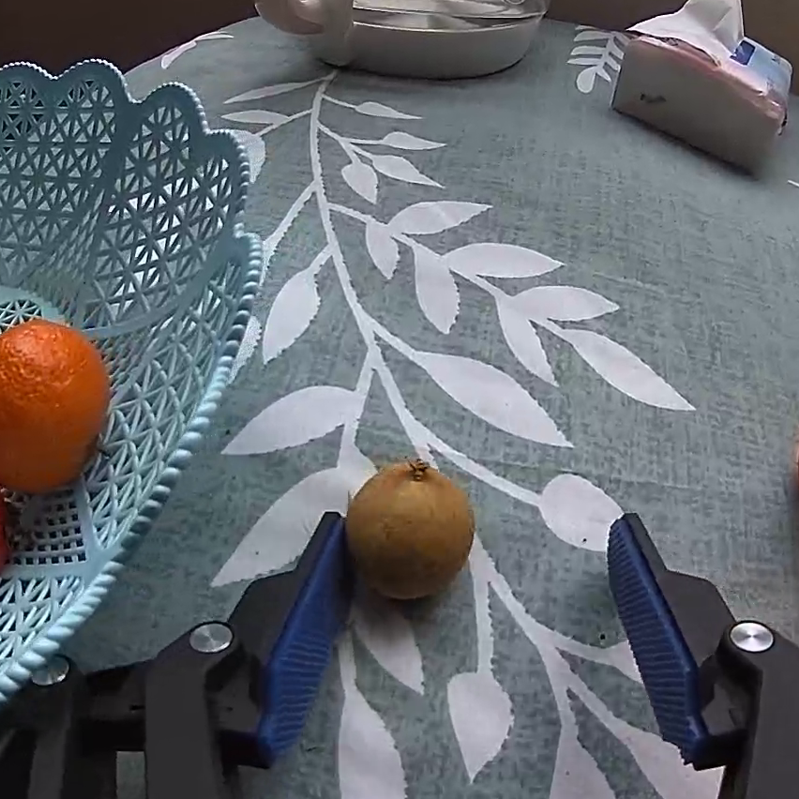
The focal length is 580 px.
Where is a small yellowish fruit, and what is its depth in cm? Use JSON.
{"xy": [407, 520], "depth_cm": 10.4}
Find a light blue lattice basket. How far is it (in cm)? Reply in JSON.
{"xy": [58, 198], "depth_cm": 14.8}
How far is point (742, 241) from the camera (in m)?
0.216
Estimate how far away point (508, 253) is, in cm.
19.2
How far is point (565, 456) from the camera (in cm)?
14.6
